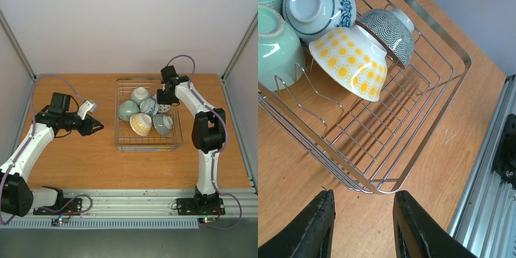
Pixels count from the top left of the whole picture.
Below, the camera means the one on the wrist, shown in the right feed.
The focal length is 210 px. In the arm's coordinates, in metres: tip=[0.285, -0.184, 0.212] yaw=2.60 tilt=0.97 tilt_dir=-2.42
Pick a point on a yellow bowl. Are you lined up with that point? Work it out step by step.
Yellow bowl: at (351, 62)
Where the gripper would land if lowered straight down: (298, 218)
Gap right in the picture ≈ 0.019 m
Gap up in the picture ≈ 0.159 m
Picture right, in the arm's axes = (cos(yaw), sin(yaw)) = (cos(2.60), sin(2.60)) = (-0.857, 0.516)
Picture up, in the arm's axes = (-sin(yaw), cos(yaw)) = (-0.516, -0.857)
Move = gap right * picture right + gap up * picture up = 0.019 * (-0.857, 0.516) + 0.159 * (-0.516, -0.857) = (-0.098, -0.126) m
New position = tip + move = (0.285, -0.184) + (-0.098, -0.126) = (0.187, -0.310) m
Length of the move = sqrt((-0.098)^2 + (-0.126)^2) = 0.160 m
Lined up (within 0.02 m)? 0.160 >= 0.02, so no
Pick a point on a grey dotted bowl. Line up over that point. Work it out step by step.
Grey dotted bowl: at (394, 35)
Where the gripper would land if lowered straight down: (298, 218)
Gap right in the picture ≈ 0.084 m
Gap up in the picture ≈ 0.243 m
Picture right, in the arm's axes = (cos(yaw), sin(yaw)) = (cos(2.60), sin(2.60)) = (-0.857, 0.516)
Picture up, in the arm's axes = (-sin(yaw), cos(yaw)) = (-0.516, -0.857)
Move = gap right * picture right + gap up * picture up = 0.084 * (-0.857, 0.516) + 0.243 * (-0.516, -0.857) = (-0.197, -0.165) m
New position = tip + move = (0.285, -0.184) + (-0.197, -0.165) = (0.088, -0.349) m
Length of the move = sqrt((-0.197)^2 + (-0.165)^2) = 0.257 m
Lined up before the move (within 0.02 m)? 0.257 >= 0.02, so no
